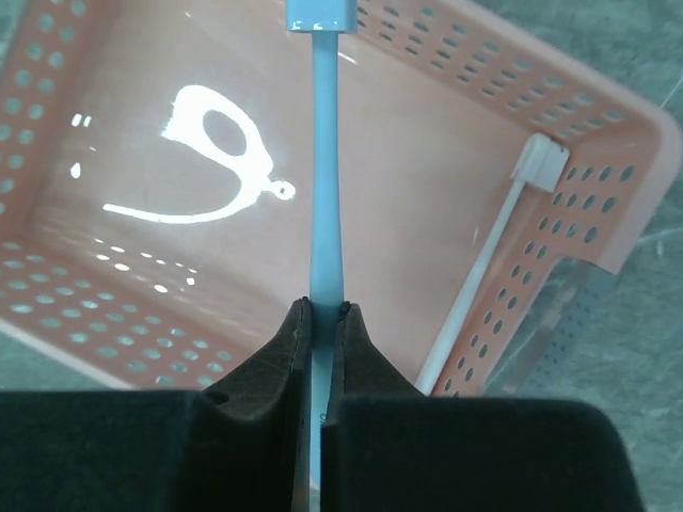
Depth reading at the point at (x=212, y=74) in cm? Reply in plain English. Looks like 26.2 cm.
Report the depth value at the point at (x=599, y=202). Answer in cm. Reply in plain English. 20.6 cm, roughly.
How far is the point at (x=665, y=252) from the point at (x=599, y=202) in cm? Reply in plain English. Roughly 10.0 cm.
